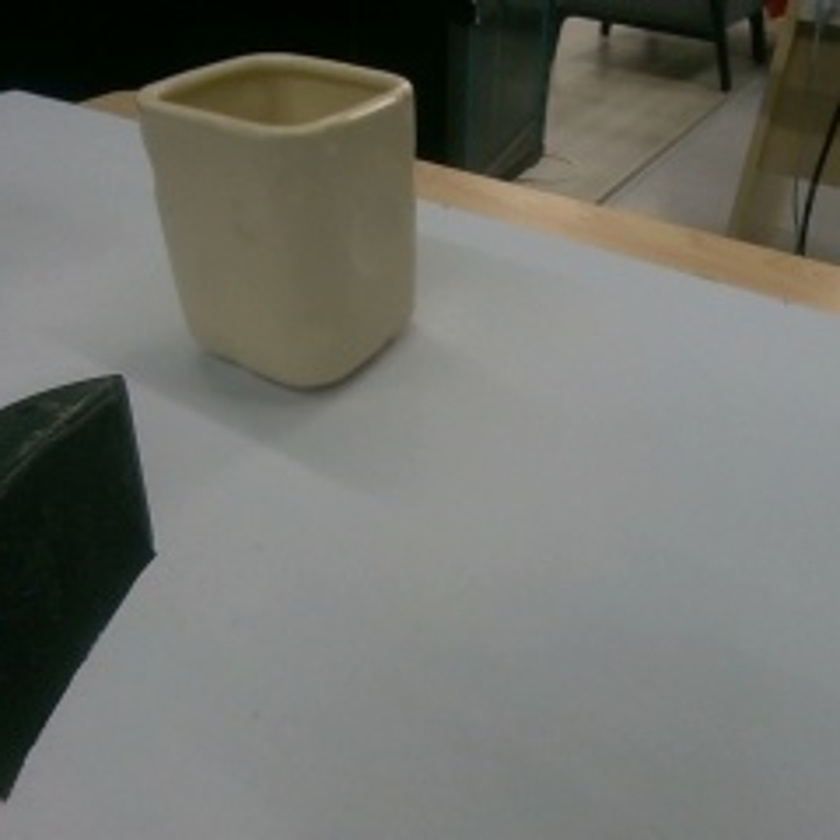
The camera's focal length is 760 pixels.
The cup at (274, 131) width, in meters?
0.096 meters

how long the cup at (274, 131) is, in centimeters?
13.5 centimeters

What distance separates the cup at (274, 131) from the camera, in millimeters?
242 millimeters

